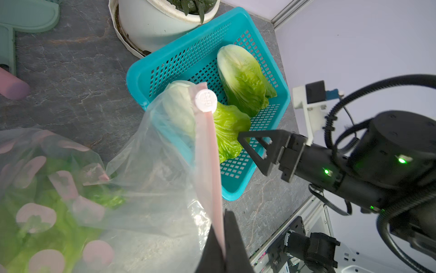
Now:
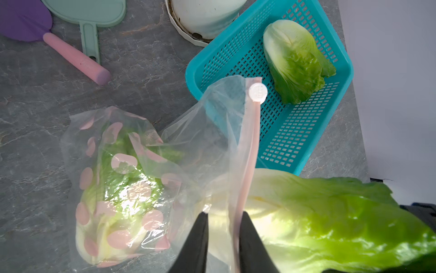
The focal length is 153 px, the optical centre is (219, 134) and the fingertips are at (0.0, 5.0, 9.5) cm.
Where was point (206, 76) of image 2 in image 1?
[154, 84]
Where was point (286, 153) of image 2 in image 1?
[236, 165]
